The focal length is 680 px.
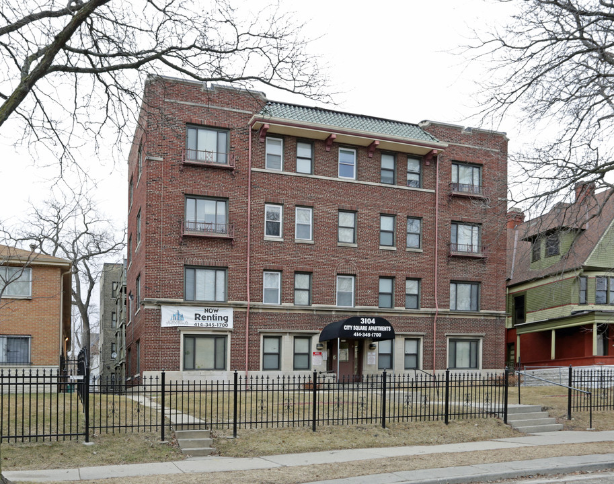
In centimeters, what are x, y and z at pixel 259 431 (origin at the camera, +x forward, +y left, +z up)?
(1662, 117, -464)

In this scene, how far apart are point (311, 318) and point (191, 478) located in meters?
20.1

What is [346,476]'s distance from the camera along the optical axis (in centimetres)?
1241

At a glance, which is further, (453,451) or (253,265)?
(253,265)

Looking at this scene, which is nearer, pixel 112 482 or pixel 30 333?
pixel 112 482

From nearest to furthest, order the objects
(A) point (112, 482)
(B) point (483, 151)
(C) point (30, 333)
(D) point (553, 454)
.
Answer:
1. (A) point (112, 482)
2. (D) point (553, 454)
3. (C) point (30, 333)
4. (B) point (483, 151)

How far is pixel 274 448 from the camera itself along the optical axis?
50.4 ft

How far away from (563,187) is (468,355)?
776 inches

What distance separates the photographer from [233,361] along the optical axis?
3039 centimetres

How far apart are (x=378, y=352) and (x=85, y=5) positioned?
24.6 m

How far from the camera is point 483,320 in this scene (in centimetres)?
3550

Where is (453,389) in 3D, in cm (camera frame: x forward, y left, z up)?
(2866, -619, -623)

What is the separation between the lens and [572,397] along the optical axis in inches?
942

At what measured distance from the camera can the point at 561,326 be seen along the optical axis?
40.0 meters

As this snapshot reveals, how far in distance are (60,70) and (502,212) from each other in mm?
11583

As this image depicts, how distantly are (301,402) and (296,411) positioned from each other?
8.50ft

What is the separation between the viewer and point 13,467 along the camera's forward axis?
1296 cm

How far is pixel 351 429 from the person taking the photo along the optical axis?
57.0ft

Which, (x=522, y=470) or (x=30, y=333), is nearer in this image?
(x=522, y=470)

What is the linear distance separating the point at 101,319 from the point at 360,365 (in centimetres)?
4816

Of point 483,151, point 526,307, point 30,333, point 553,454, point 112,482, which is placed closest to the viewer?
point 112,482

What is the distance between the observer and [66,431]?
51.3 feet

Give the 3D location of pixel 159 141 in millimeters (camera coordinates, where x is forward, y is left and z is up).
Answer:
(29953, 6527, 4435)
